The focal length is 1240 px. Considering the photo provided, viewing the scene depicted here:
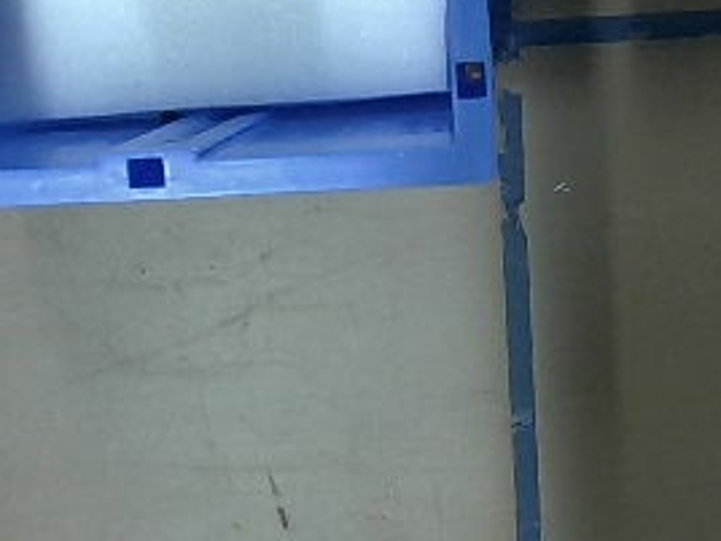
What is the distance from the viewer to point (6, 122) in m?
0.472

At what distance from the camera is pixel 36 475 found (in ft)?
1.764

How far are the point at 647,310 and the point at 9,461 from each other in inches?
10.76

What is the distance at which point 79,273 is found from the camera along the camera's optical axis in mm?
517

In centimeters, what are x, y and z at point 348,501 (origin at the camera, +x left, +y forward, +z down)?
(0.5, 52.6, 9.7)

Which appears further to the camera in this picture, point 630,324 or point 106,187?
point 630,324

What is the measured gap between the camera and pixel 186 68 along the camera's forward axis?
464 mm

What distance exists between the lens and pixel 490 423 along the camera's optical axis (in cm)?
51.3

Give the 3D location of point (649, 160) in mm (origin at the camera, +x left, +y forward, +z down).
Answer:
(-114, 484, -43)

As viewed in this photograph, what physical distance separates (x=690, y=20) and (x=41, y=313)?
0.287m

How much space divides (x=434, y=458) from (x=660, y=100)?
0.173 metres

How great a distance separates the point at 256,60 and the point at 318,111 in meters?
0.030

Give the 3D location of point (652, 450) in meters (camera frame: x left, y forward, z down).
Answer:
(-0.120, 0.508, 0.074)

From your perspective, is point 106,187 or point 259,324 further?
point 259,324

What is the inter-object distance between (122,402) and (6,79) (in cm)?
14.2

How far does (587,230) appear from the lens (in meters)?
0.492

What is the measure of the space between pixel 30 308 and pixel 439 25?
208 mm

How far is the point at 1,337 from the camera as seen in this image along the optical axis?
0.526 metres

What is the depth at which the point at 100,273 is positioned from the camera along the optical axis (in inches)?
20.33

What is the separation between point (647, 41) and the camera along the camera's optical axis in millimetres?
474
